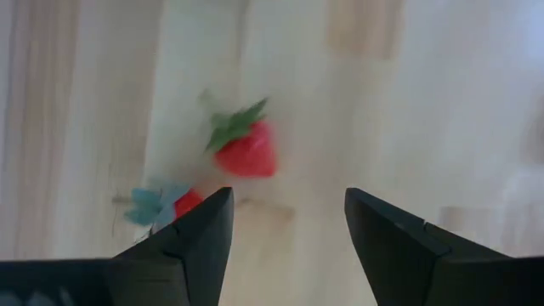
Please give the horizontal and the vertical move that line up the jaws with the strawberry near <240, 144>. No need to be exact.
Go 1 inch left and 0 inches up.

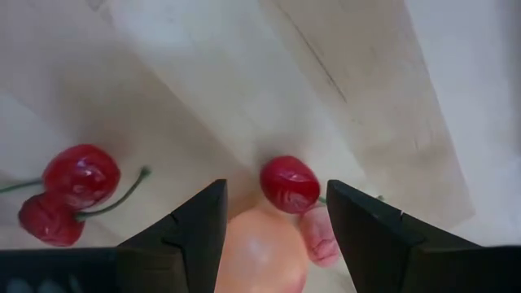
Please give the horizontal and the vertical move that line up the jaws with the small pink berry near <315, 227>. No need to be exact.
Go 1 inch right and 1 inch down.

